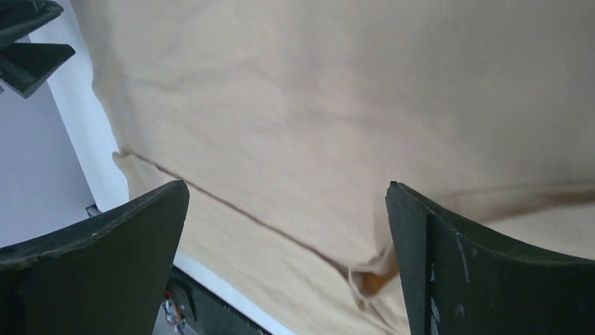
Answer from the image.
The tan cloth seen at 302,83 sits 91 mm from the gripper's fingertips.
